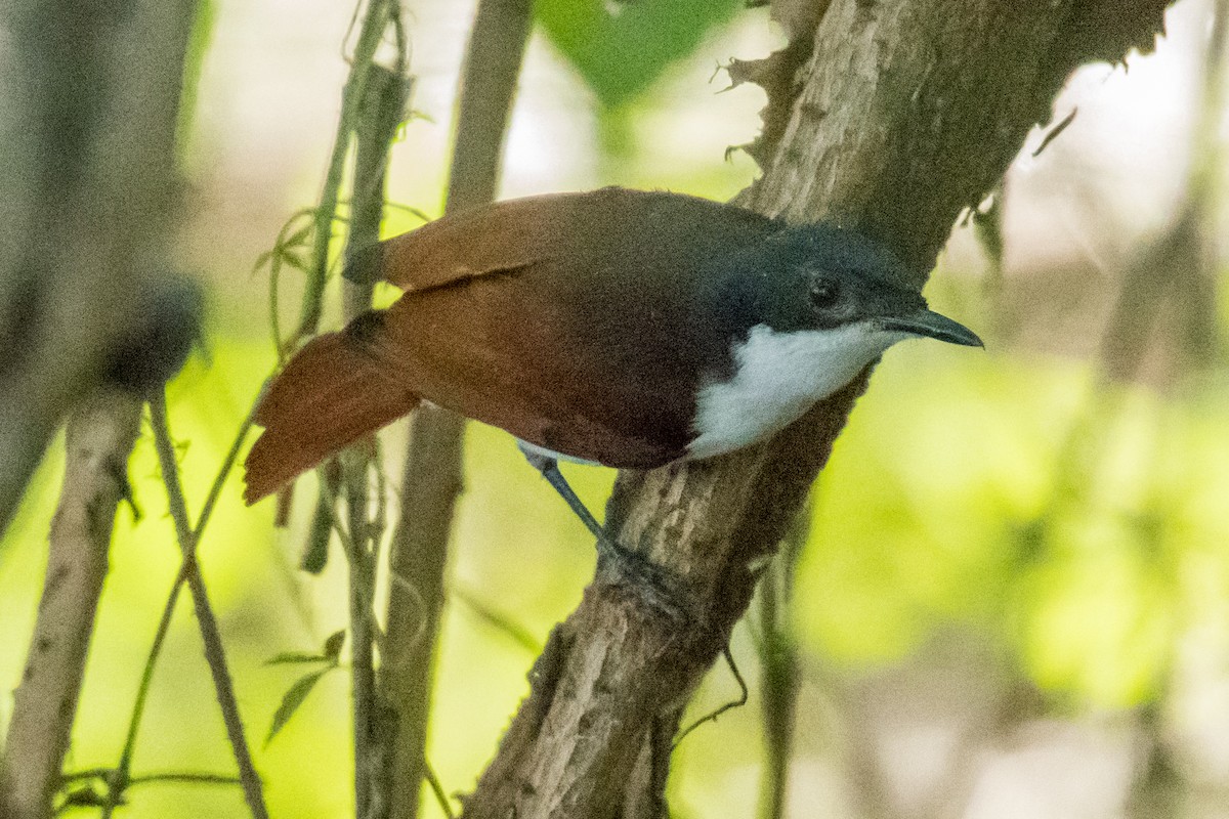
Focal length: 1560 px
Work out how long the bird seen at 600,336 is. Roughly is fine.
Roughly 16 centimeters.
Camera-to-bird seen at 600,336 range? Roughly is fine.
Roughly 36 centimeters.
